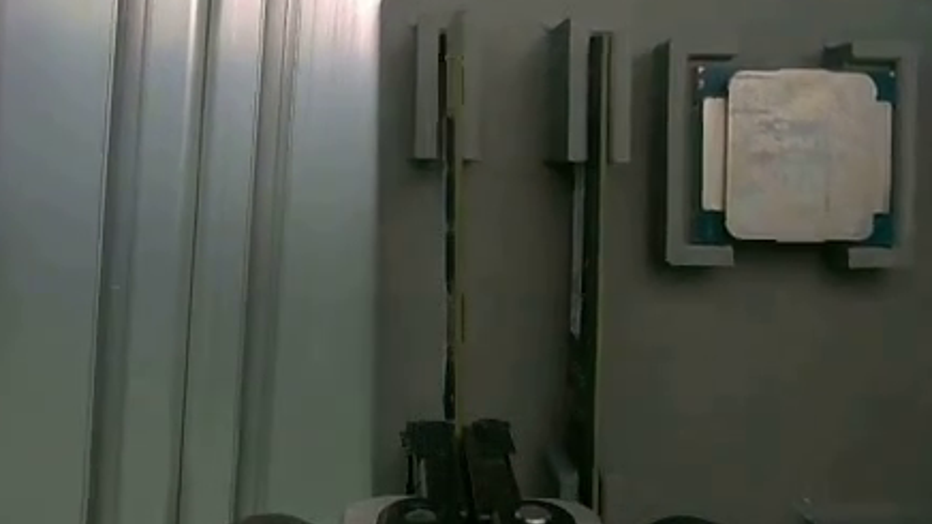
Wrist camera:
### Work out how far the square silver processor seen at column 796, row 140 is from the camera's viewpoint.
21.1 centimeters.

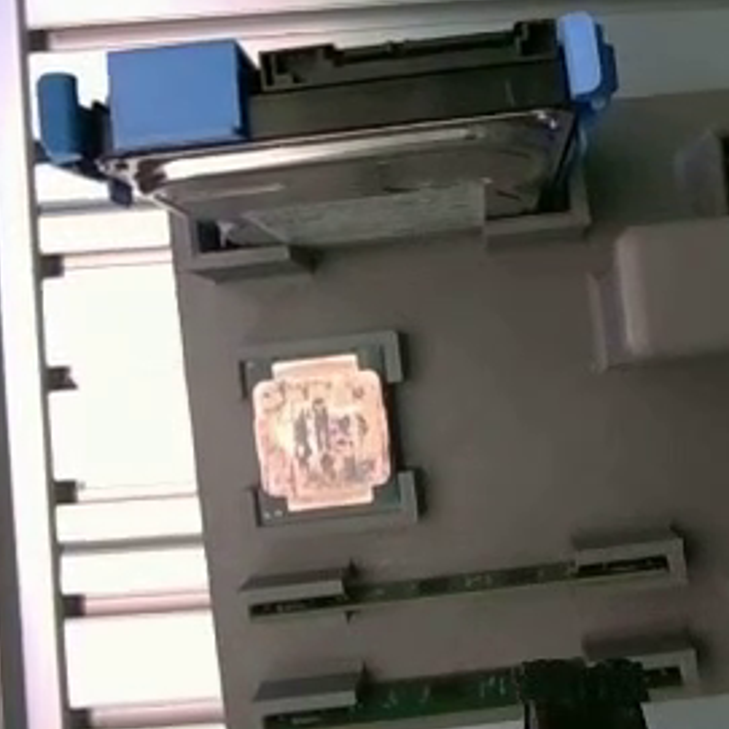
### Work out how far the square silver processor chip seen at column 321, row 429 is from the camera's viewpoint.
34.7 centimeters.

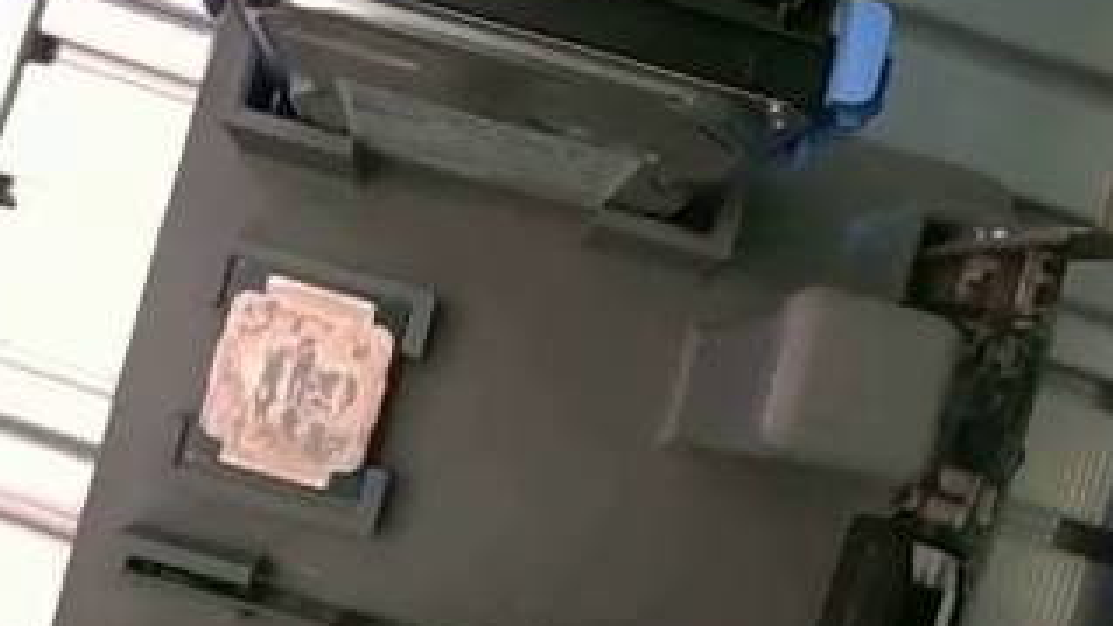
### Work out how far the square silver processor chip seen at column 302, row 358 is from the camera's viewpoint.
34.8 centimeters.

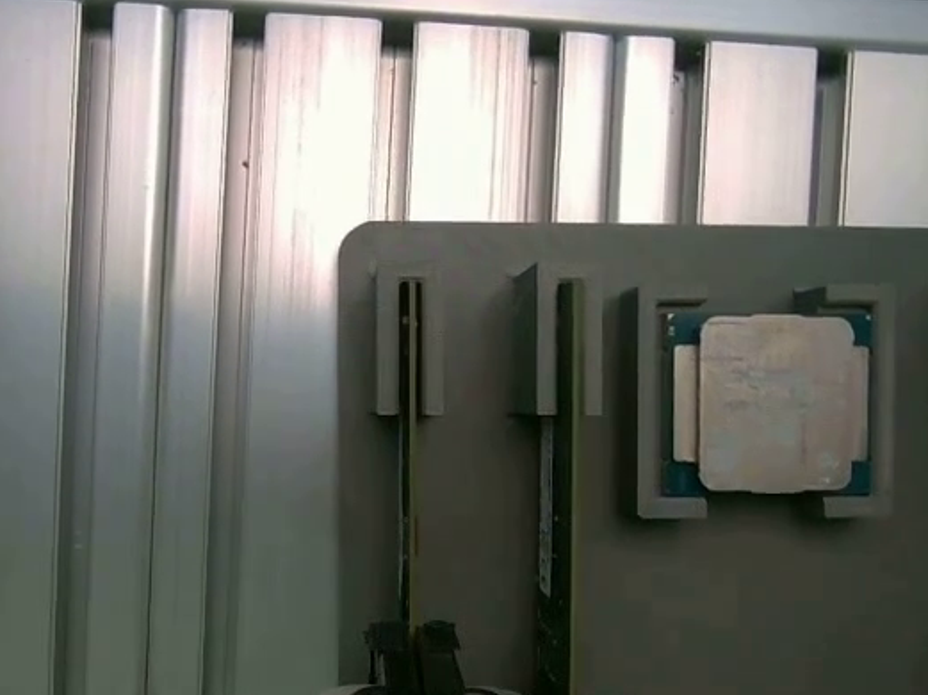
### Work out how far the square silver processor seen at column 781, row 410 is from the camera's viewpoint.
16.9 centimeters.

